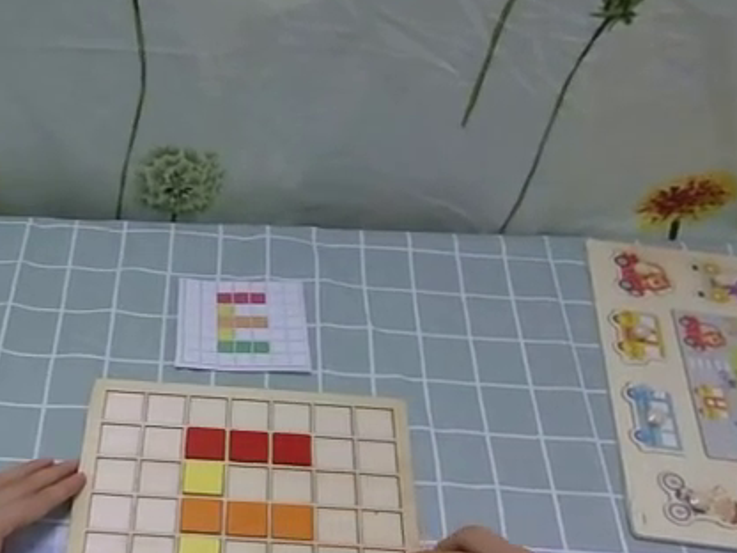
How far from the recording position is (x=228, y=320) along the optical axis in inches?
24.58

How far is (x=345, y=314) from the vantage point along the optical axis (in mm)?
652

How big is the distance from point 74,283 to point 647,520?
0.448 metres

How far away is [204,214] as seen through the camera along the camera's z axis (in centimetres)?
73.1

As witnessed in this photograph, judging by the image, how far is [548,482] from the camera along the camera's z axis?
581 millimetres

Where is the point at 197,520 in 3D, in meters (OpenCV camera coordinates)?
(-0.106, 0.169, 0.498)

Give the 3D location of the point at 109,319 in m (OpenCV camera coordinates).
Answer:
(-0.193, 0.033, 0.604)

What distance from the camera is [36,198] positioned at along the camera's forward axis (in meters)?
0.701

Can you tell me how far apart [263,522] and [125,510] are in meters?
0.089

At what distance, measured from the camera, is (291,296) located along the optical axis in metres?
0.654

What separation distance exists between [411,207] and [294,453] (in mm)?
307

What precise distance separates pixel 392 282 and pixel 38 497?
34.3cm

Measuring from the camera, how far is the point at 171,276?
645mm

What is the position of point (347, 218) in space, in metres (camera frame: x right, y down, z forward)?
(-0.021, -0.056, 0.772)

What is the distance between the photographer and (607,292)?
716mm

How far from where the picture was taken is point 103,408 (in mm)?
545
